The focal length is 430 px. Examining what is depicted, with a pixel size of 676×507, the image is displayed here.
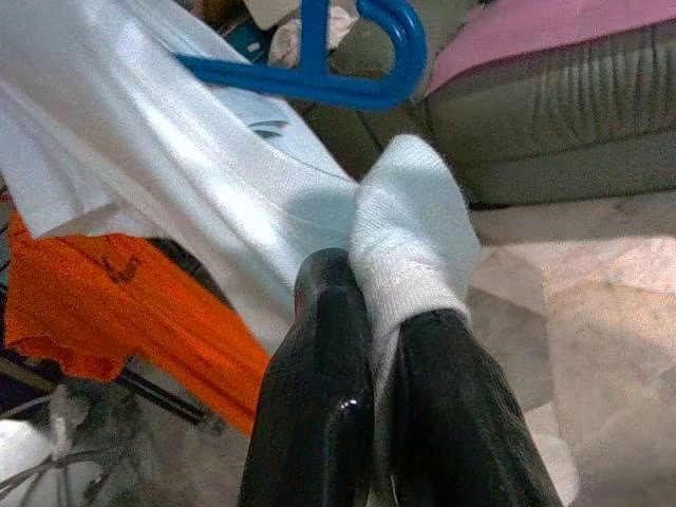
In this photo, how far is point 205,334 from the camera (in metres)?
0.70

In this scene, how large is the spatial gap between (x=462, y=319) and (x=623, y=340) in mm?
900

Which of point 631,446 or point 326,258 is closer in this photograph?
point 326,258

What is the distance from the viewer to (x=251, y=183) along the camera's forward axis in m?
0.13

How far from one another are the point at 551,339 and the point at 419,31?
0.88m

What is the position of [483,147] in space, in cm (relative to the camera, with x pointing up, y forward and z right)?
(22.4, 91.3, 30.4)

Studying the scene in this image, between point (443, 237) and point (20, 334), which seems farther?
point (20, 334)

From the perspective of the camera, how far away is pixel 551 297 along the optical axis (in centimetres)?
90.7

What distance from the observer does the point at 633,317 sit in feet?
2.65

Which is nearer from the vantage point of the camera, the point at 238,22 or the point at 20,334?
the point at 20,334

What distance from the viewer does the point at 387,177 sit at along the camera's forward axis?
91mm

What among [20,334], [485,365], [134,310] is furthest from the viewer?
[134,310]

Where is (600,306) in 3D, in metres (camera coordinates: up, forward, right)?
(-0.111, 0.847, 0.518)

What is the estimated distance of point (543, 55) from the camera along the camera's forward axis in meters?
0.76

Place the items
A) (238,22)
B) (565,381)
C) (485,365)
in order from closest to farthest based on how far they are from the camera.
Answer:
(485,365) < (565,381) < (238,22)

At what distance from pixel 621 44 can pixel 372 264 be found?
841mm

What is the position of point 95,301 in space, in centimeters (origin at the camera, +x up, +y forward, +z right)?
(-6.6, 55.6, -32.3)

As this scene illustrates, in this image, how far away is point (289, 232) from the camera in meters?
0.12

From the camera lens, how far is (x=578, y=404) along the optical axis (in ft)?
2.52

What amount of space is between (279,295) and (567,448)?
2.654ft

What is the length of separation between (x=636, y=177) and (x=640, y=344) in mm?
351

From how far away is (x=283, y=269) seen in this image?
0.371 ft

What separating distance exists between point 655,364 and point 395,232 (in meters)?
0.88
